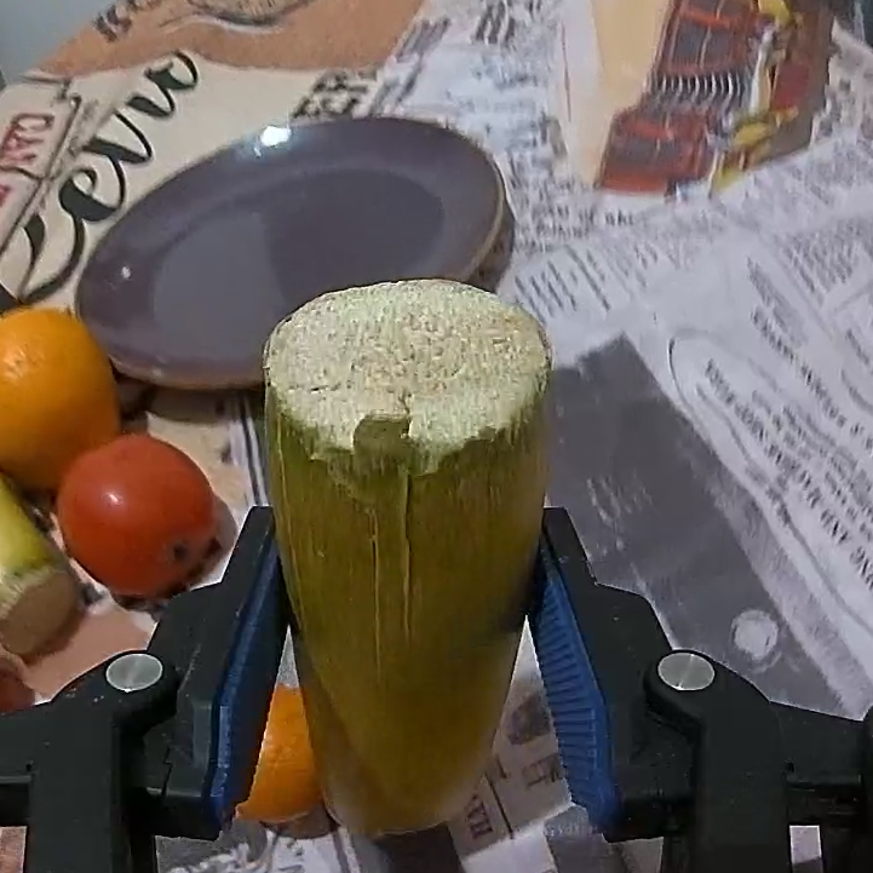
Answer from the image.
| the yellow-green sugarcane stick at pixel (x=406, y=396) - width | 3 cm |
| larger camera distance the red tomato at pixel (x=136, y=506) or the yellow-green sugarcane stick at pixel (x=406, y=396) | the red tomato |
